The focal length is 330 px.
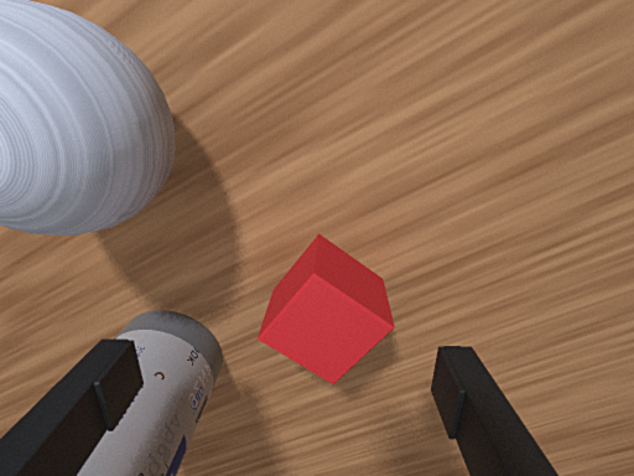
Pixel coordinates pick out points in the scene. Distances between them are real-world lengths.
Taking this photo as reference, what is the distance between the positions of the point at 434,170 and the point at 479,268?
50 mm

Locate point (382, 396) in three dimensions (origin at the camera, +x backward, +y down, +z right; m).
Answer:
(-0.181, 0.086, 0.035)

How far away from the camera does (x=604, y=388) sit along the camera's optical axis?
17.0 cm

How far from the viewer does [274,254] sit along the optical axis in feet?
0.491

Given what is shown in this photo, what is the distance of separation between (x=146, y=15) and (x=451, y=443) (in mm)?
251

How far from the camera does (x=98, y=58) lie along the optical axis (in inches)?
3.23

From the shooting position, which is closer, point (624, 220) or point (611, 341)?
point (624, 220)

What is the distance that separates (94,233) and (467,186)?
163mm

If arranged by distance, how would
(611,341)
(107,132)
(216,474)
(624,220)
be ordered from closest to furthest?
(107,132)
(624,220)
(611,341)
(216,474)

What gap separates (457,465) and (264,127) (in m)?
0.220

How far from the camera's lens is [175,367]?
0.141 meters

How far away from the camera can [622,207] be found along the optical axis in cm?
13.2

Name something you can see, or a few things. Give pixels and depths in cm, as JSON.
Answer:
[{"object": "cube", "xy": [327, 311], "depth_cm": 11.7}, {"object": "ball", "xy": [76, 124], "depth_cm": 7.8}]

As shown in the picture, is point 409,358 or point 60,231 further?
point 409,358

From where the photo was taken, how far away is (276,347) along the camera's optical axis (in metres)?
0.125

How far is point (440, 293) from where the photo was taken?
0.501 ft

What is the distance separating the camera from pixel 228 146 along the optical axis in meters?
0.132

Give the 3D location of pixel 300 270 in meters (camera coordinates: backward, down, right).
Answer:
(-0.131, 0.013, -0.007)
